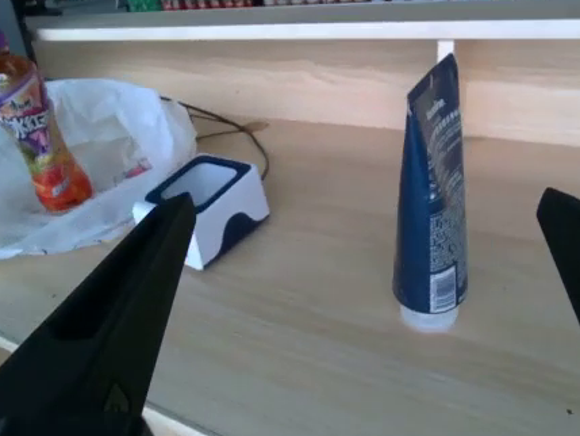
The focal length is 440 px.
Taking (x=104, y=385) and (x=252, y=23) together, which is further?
(x=252, y=23)

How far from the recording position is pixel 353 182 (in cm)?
55.7

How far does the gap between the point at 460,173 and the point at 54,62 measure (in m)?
0.986

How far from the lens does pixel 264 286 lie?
16.81 inches

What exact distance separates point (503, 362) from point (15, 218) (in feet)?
1.971

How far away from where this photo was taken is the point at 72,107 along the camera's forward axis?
69.9 cm

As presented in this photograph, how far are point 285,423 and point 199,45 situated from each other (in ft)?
2.170

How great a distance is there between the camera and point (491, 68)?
0.554 metres

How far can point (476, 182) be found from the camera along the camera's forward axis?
0.508 m

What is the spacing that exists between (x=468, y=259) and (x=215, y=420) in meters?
0.258

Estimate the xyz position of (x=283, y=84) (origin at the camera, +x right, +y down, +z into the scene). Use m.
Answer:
(-0.010, -0.217, 0.735)

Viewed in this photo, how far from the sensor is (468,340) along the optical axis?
331mm

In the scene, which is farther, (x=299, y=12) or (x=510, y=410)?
(x=299, y=12)

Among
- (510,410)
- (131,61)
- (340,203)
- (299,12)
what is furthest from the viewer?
(131,61)

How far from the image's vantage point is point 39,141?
22.74 inches

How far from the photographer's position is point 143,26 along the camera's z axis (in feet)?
2.270

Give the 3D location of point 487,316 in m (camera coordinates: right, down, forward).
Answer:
(0.161, 0.080, 0.347)

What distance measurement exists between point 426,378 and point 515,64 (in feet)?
1.390

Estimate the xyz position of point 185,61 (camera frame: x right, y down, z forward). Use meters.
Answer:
(-0.183, -0.278, 0.819)

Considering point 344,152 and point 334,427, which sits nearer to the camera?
point 334,427

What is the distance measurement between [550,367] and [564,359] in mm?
13

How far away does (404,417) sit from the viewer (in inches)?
11.54

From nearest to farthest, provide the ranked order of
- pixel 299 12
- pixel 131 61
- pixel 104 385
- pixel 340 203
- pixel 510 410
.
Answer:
pixel 104 385
pixel 510 410
pixel 340 203
pixel 299 12
pixel 131 61
